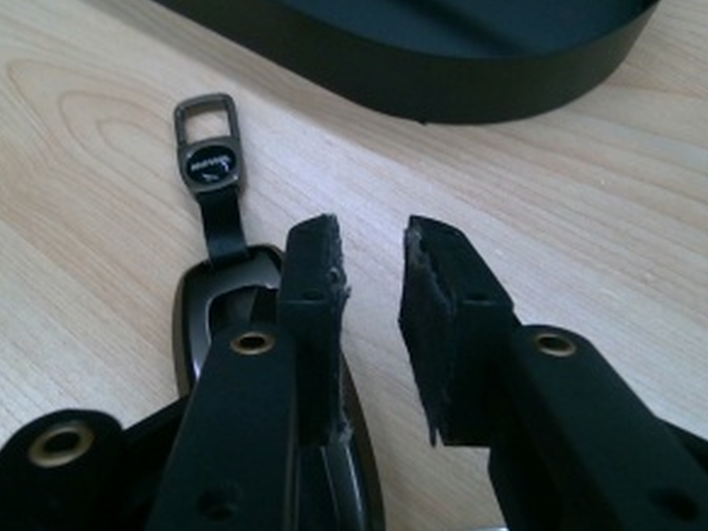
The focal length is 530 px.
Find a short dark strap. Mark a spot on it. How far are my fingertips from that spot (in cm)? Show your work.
Where the fingertips would meet: at (368, 273), depth ~ 11.2 cm
Short dark strap: at (219, 202), depth ~ 15.6 cm
Ahead = object depth - fingertip depth = 15.6 - 11.2 = 4.4 cm
Right of the fingertips ~ -4.0 cm
Down from the fingertips ~ -1.8 cm
Distance = sqrt(ahead**2 + right**2 + down**2) = sqrt(4.4**2 + (-4.0)**2 + (-1.8)**2) = 6.2 cm
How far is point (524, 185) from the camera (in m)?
0.168
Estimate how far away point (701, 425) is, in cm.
13.3
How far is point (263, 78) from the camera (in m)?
0.192
